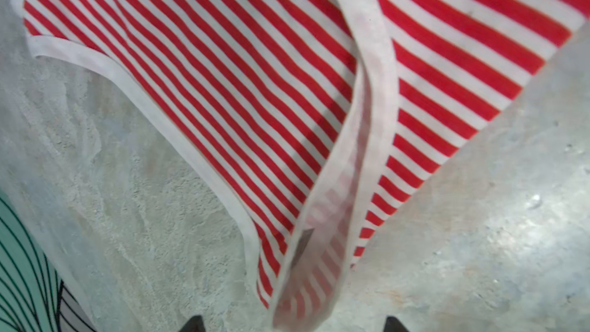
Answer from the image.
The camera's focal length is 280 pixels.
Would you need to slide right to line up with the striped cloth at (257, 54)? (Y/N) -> N
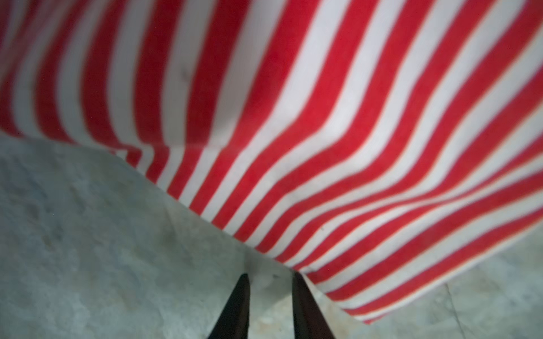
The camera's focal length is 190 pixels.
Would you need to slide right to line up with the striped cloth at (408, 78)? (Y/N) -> Y
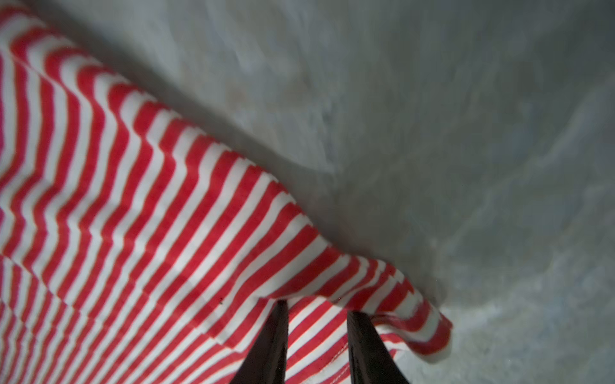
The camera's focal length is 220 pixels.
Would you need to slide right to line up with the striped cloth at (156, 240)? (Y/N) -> N
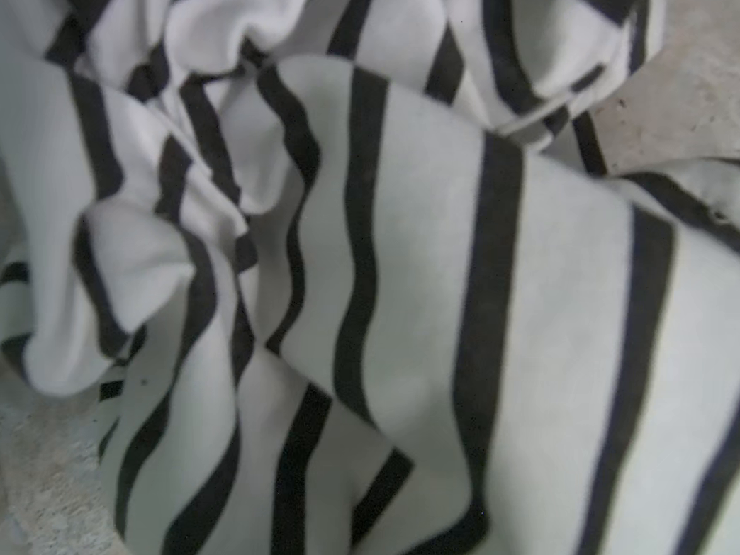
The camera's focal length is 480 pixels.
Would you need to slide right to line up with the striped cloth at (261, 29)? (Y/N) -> N
